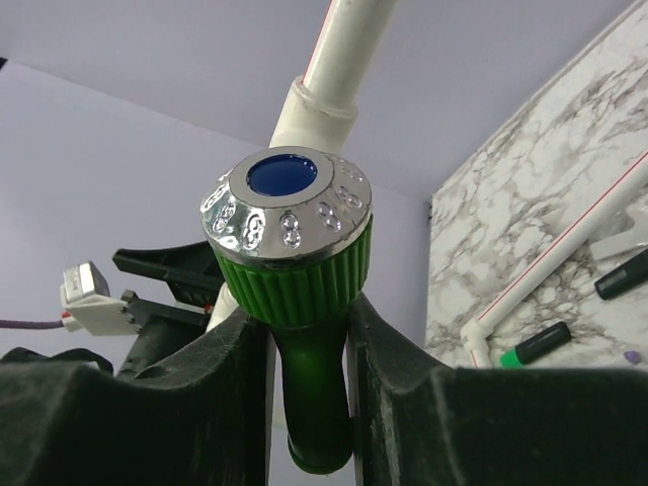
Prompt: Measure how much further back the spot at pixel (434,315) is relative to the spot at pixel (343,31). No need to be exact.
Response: 61 cm

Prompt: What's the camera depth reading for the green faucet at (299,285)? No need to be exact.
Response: 9 cm

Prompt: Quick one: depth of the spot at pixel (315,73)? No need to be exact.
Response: 16 cm

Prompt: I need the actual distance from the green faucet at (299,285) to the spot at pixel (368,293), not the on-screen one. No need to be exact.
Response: 75 cm

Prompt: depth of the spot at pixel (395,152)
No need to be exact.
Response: 85 cm

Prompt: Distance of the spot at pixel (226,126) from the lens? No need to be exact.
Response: 85 cm

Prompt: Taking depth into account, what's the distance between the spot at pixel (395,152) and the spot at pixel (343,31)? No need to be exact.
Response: 73 cm

